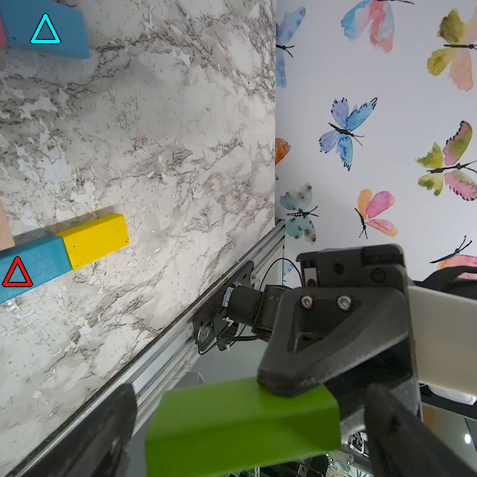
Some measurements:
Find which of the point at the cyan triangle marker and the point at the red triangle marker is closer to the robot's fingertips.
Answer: point at the red triangle marker
